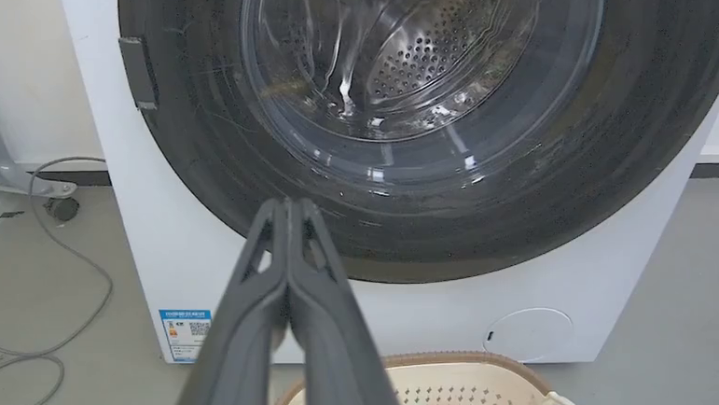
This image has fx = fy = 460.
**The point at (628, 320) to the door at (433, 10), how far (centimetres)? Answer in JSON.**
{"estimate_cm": 63.2}

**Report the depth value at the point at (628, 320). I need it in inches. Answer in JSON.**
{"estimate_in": 31.3}

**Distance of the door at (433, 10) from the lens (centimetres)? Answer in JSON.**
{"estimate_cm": 43.7}

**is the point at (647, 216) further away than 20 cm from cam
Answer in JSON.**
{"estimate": true}

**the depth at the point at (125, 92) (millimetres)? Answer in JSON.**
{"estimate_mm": 400}

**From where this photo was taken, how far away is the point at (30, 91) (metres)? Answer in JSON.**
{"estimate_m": 0.912}

